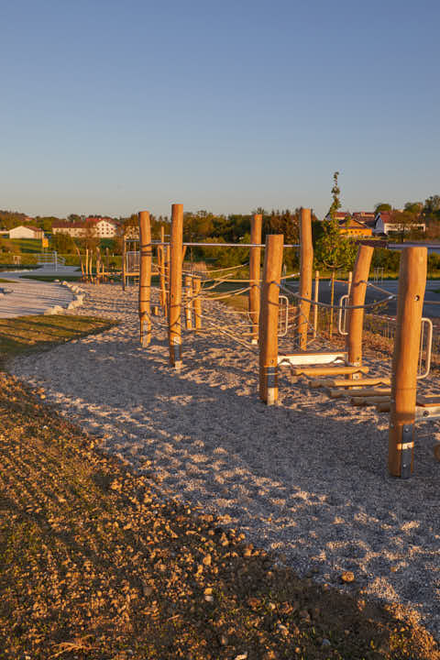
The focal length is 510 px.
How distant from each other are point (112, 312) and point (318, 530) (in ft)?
40.7

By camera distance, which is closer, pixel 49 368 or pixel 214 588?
pixel 214 588

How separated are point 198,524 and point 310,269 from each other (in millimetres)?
5817

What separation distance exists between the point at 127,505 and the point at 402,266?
9.05 feet

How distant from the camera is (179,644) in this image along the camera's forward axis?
2408mm

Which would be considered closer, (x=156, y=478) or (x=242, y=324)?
(x=156, y=478)

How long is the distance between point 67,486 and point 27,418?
192 centimetres

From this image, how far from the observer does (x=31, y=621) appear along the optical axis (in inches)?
100

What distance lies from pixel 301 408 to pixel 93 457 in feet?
8.56

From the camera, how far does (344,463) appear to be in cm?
452

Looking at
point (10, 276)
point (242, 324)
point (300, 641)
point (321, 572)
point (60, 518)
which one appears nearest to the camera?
point (300, 641)

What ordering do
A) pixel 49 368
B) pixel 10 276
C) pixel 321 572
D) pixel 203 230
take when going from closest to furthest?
pixel 321 572 < pixel 49 368 < pixel 10 276 < pixel 203 230

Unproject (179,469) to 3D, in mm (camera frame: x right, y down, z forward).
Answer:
(-349, 1197, 4367)

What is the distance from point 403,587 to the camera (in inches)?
110

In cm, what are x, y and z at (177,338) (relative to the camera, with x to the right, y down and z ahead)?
(-67, 14, 804)

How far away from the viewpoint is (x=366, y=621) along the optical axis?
2559 mm

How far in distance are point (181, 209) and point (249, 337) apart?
3.23 m

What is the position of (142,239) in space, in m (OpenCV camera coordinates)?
(-1.45, -1.69, 9.54)

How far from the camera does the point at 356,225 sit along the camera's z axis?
67.6 meters

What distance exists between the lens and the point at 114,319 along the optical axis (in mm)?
13531

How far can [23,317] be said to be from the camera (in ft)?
44.8

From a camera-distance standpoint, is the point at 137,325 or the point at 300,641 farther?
the point at 137,325

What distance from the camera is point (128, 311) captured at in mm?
15273
